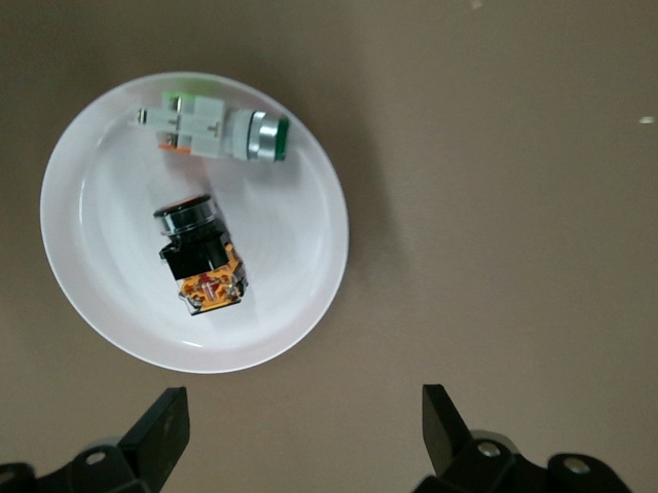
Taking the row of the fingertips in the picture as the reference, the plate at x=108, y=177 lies above it.
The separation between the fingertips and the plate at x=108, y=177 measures 18.3 centimetres.
